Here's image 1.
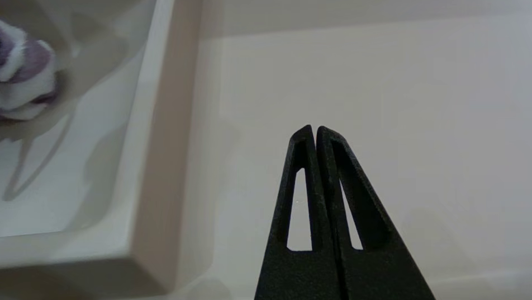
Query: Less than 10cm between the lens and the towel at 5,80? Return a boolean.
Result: False
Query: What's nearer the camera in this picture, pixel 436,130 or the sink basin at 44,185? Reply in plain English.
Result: Looks like pixel 436,130.
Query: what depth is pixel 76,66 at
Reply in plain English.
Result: The camera is 41.4cm from pixel 76,66.
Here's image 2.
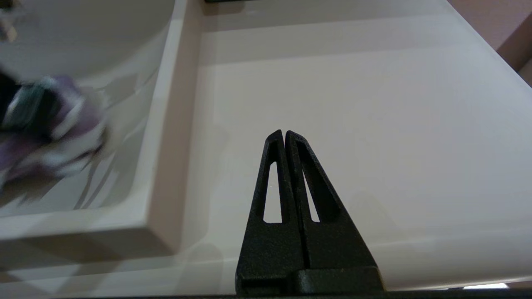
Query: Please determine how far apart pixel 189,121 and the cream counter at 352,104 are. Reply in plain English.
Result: 18.1cm
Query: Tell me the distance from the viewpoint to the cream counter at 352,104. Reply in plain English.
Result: I'd estimate 30.0cm.
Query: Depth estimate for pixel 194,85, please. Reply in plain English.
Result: Somewhere near 31.9cm.
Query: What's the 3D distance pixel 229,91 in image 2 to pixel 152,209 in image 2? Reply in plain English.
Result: Somewhere around 18.3cm.
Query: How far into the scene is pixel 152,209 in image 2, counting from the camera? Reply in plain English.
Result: 18.1cm from the camera.
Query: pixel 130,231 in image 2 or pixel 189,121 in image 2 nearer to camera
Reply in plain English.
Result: Pixel 130,231 in image 2 is closer.
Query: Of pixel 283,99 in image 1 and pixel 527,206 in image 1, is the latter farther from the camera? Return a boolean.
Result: False
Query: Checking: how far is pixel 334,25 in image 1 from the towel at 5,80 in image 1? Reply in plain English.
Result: My estimate is 29.5cm.
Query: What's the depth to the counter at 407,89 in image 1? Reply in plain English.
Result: About 29.3cm from the camera.
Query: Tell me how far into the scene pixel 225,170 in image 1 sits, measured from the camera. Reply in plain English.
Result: I'd estimate 26.9cm.
